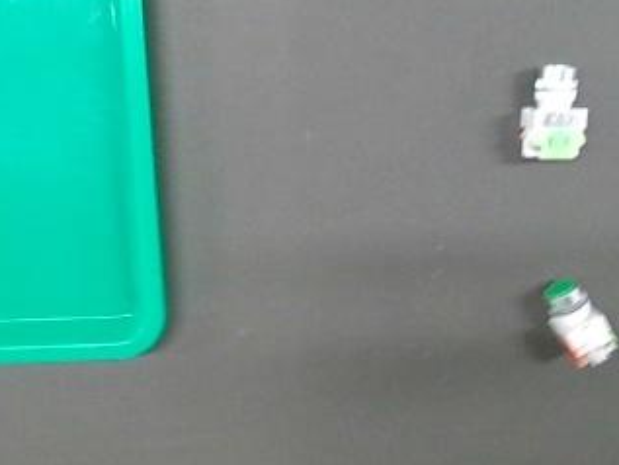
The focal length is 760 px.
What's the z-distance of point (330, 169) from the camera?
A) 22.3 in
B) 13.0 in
A
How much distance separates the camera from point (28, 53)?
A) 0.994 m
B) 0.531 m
B
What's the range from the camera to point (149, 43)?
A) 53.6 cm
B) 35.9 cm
A
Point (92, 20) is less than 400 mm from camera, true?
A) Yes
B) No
B
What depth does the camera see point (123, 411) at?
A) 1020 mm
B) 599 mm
B
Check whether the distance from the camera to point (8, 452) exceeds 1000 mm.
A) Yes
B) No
B
